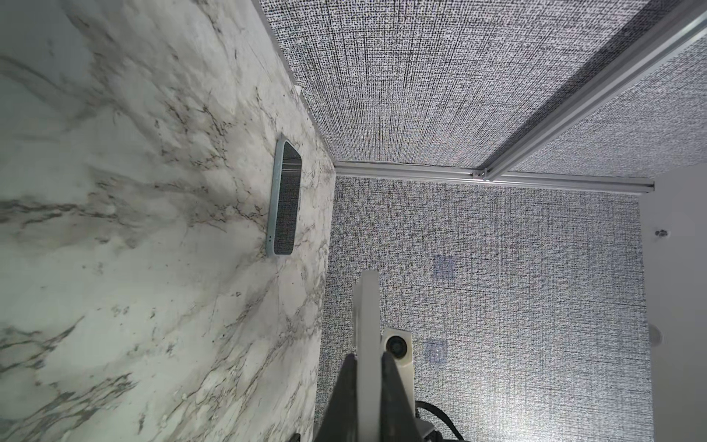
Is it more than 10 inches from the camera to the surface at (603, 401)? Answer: Yes.
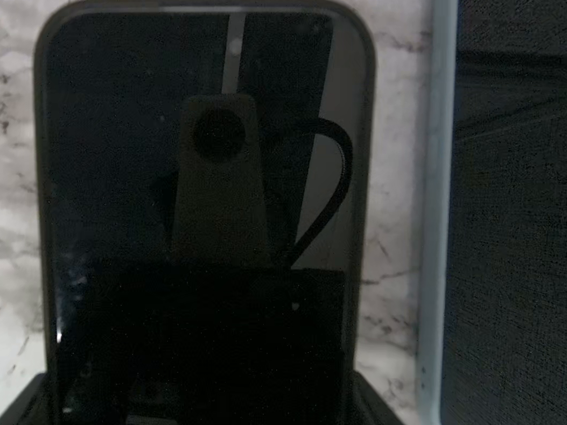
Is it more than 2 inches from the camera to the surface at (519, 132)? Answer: Yes.
